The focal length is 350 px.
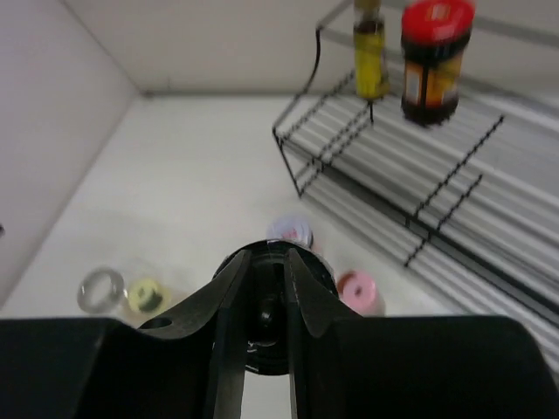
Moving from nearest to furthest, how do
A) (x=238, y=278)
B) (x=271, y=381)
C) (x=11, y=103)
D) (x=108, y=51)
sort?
(x=238, y=278), (x=271, y=381), (x=11, y=103), (x=108, y=51)

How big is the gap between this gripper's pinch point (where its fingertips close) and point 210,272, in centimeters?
45.4

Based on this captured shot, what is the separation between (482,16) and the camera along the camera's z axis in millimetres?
515

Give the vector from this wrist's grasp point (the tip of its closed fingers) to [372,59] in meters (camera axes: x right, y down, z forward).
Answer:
(0.115, -0.203, 0.265)

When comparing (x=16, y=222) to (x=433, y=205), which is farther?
(x=16, y=222)

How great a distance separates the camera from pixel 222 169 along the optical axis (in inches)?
27.04

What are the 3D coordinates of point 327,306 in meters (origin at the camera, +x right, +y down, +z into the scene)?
(0.011, 0.023, 0.084)

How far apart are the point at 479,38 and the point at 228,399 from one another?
0.654 m

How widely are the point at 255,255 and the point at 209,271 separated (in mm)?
450

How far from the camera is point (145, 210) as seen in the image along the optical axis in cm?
69.1

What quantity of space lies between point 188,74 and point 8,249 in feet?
1.737

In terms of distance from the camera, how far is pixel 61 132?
2.476 ft

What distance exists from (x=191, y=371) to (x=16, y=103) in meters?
0.831

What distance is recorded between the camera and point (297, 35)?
0.630 m

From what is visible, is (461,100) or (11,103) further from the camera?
(11,103)

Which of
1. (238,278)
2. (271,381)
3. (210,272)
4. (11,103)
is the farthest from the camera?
(11,103)

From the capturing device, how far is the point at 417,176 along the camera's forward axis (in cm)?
56.3

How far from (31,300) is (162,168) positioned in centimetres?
35.6

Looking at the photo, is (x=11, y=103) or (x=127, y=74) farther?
(x=127, y=74)

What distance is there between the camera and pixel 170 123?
80.6 centimetres

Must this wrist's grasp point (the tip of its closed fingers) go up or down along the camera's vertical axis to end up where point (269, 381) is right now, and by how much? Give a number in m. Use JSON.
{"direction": "down", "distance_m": 0.213}

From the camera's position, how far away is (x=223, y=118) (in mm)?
764

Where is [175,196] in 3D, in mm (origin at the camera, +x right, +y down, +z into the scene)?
(-209, -30, 686)

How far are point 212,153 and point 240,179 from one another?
0.344ft

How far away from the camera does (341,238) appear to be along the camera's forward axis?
1.787ft

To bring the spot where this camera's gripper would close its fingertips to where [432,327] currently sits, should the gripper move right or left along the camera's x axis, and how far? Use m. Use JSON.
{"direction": "right", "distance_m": 0.020}

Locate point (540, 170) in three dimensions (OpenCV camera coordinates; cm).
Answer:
(38.6, -6.2, 50.8)
